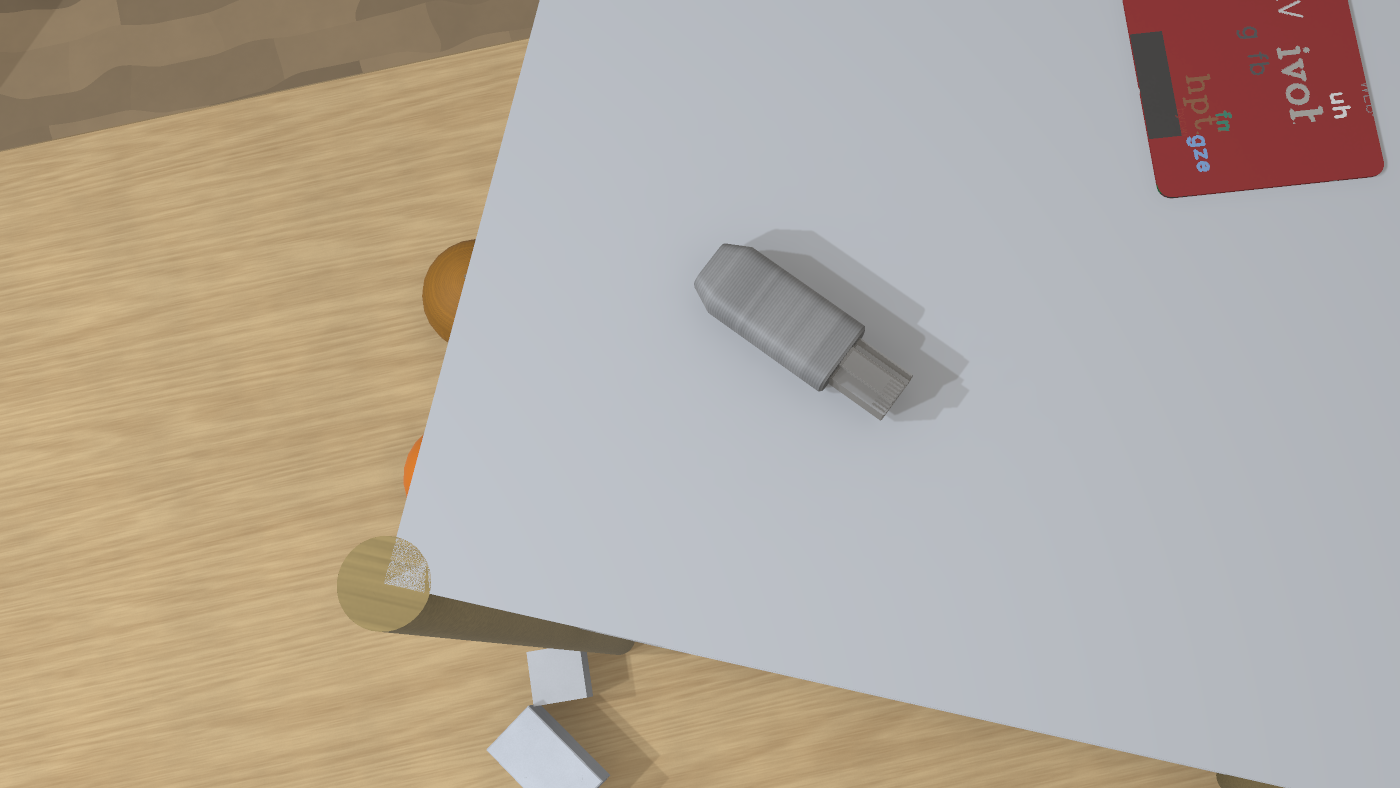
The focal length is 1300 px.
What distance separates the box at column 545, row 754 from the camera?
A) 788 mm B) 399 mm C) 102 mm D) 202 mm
A) 788 mm
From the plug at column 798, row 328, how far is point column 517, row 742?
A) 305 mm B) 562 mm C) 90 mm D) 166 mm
B) 562 mm
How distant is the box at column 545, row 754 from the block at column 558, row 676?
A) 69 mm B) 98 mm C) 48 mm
C) 48 mm
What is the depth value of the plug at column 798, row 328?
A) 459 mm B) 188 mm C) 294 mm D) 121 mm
C) 294 mm
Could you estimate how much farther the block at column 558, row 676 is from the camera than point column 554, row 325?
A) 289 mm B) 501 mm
B) 501 mm
